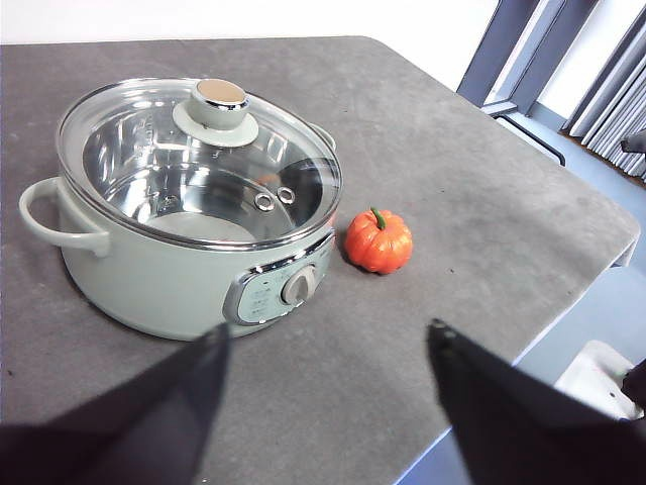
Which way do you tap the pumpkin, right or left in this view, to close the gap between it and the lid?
left
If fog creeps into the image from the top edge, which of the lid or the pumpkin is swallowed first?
the lid
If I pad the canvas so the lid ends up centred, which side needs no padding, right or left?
right
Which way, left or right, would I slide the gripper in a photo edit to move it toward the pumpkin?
right
